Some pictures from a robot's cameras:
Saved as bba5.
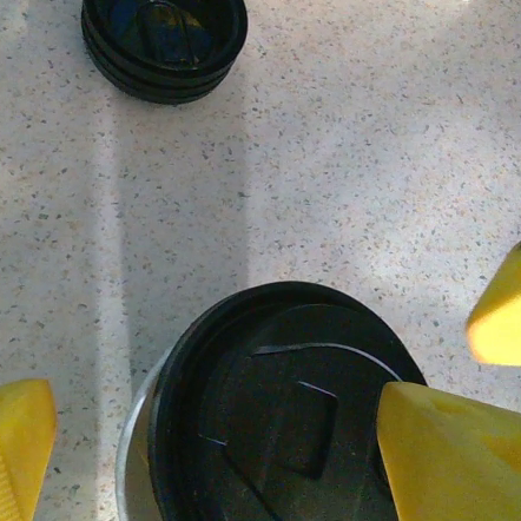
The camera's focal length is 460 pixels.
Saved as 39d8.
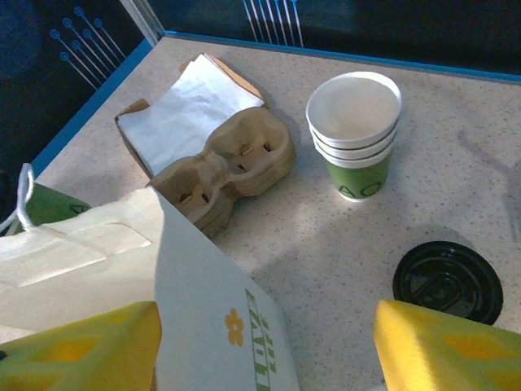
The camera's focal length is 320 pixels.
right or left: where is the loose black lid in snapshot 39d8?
Right.
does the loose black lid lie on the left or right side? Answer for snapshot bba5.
Left.
